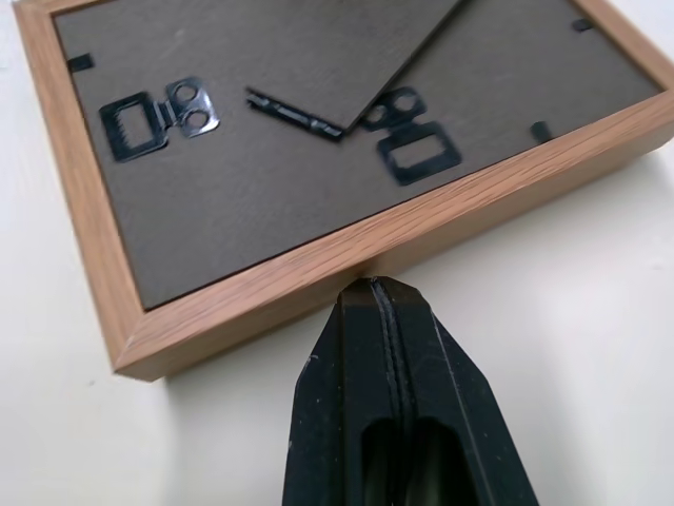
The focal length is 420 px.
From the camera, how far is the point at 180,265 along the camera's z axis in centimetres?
9.0

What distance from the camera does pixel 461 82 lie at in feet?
0.38

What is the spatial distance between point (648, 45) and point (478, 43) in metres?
0.05

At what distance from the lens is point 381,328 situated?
72 millimetres

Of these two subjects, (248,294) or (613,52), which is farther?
(613,52)

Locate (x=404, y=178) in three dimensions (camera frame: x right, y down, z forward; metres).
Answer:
(0.018, -0.018, 0.102)

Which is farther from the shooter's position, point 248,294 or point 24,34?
point 24,34

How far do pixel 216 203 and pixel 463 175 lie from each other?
0.06m

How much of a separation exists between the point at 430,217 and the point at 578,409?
65 mm

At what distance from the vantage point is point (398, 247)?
3.69 inches

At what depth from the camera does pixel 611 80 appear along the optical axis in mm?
116

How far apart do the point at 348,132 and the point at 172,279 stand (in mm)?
56

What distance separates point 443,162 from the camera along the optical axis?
0.343ft

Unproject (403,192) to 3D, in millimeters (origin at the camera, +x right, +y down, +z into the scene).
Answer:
(17, -15, 100)

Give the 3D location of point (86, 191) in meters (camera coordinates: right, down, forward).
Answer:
(-0.057, -0.014, 0.096)

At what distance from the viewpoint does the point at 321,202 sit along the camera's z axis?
98 mm

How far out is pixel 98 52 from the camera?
117mm

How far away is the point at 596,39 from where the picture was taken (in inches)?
4.81

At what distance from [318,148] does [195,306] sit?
49mm

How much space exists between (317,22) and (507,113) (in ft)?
0.20
